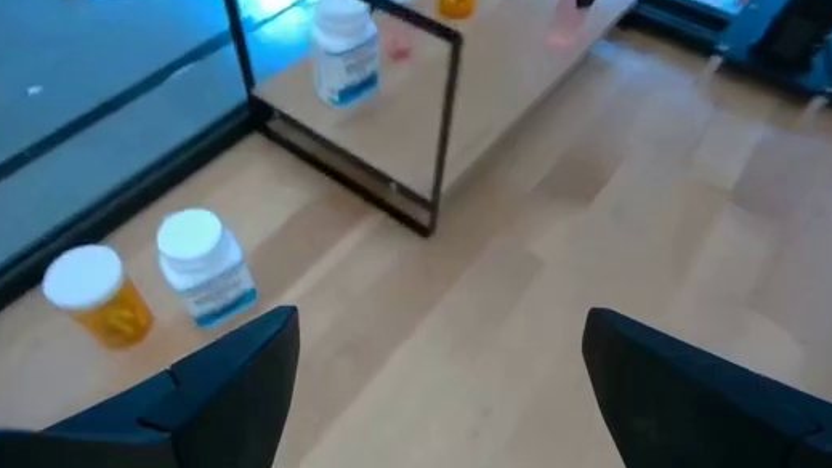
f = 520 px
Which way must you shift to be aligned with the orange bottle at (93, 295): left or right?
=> Left.
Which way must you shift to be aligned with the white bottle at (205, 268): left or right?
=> Left.
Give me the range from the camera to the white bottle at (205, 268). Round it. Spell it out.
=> Thirty-two centimetres.
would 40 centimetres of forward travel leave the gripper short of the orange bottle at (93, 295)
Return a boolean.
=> False
